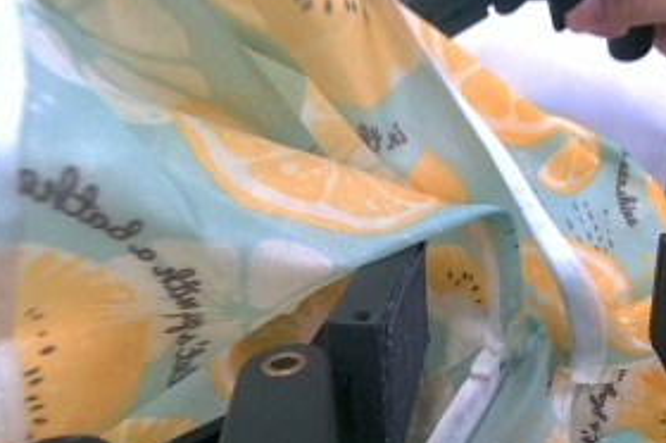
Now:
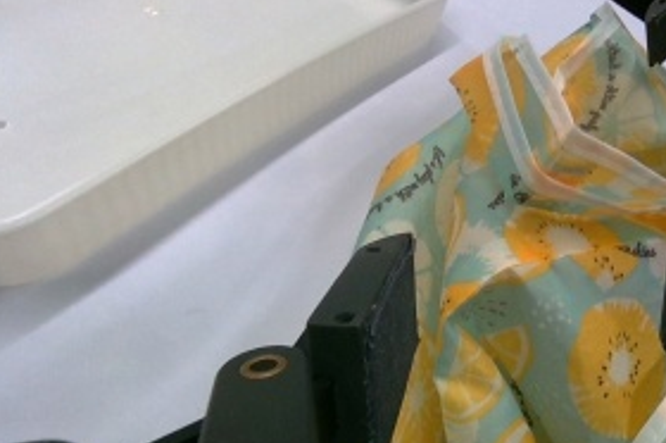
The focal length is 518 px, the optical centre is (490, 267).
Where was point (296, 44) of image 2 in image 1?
out of view
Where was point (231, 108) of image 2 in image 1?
out of view
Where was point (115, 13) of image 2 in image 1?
out of view
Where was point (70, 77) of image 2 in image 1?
out of view
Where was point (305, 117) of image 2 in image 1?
out of view
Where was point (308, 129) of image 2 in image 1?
out of view
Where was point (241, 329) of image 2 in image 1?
out of view
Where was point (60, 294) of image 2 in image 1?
out of view
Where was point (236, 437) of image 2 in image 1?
on the gripper
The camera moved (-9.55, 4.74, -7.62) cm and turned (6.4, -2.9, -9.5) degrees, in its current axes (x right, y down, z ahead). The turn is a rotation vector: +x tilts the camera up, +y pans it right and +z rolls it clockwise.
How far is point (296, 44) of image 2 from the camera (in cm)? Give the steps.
In image 1: out of view, so can't triangulate
Estimated depth ≈ 30.2 cm
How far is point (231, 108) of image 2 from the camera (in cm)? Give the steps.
In image 1: out of view, so can't triangulate
Estimated depth ≈ 21.5 cm
